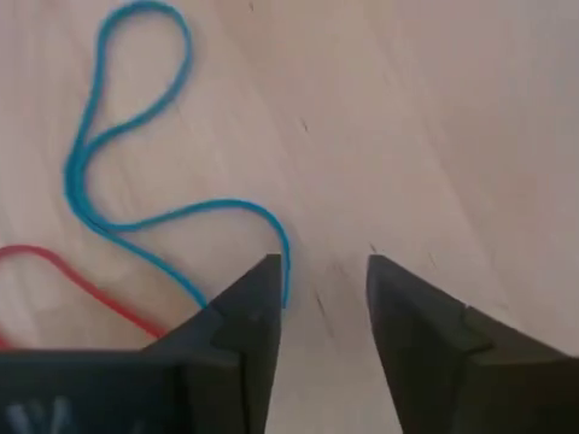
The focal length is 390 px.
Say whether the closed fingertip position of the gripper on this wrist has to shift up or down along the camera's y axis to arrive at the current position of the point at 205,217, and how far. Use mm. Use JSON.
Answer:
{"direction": "up", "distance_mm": 18}

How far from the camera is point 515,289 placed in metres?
0.131

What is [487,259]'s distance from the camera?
13.1 cm

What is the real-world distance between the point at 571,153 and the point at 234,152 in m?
0.118

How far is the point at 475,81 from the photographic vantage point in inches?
5.45

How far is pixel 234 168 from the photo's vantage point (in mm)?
129

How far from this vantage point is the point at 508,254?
0.132m

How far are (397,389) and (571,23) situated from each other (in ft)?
0.485

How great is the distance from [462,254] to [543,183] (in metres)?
0.039

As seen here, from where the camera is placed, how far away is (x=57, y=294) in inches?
4.72

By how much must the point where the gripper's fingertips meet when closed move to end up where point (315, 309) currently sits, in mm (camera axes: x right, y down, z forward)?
(-1, 11, 16)

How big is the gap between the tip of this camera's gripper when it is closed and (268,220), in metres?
0.030

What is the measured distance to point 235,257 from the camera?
0.411 ft

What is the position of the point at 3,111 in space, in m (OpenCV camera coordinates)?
(-0.093, -0.034, 0.125)

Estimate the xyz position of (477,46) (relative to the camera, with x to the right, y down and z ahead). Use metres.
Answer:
(0.067, -0.061, 0.140)

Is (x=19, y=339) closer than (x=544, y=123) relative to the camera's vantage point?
Yes

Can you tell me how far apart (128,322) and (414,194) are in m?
0.101

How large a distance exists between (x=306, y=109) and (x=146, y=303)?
0.082 meters

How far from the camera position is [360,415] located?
123mm

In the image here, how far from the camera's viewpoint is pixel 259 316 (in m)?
0.076

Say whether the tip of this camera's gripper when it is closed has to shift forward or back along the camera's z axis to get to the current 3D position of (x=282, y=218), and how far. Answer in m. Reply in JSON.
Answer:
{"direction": "forward", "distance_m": 0.019}

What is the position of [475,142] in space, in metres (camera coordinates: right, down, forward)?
(0.065, -0.026, 0.136)
